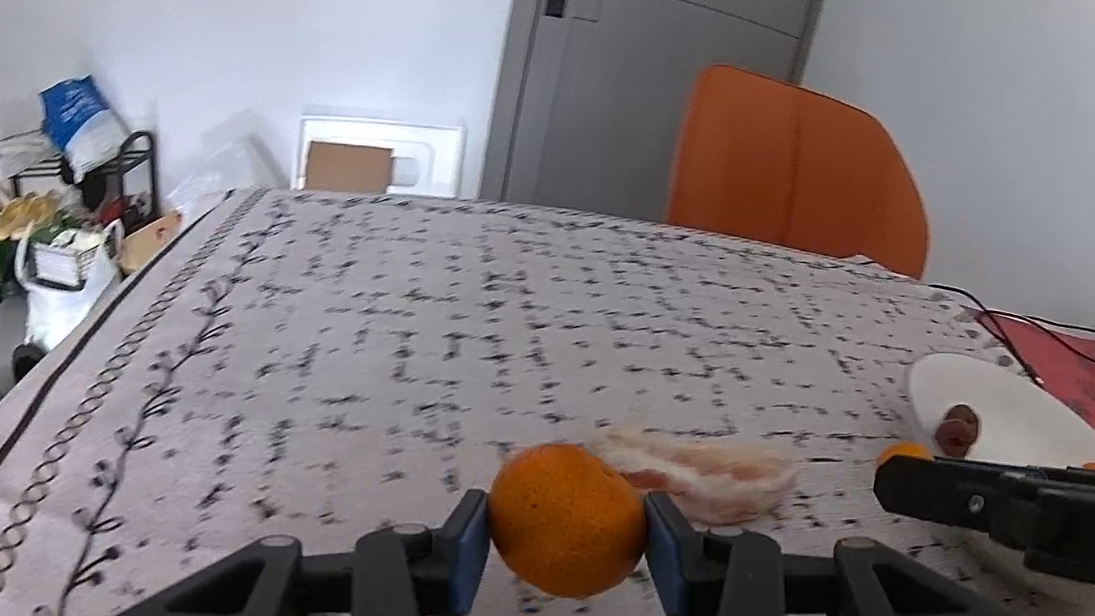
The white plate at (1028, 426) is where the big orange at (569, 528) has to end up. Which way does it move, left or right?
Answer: right
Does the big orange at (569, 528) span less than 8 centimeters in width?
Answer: yes
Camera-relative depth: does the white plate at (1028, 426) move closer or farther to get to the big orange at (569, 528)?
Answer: closer
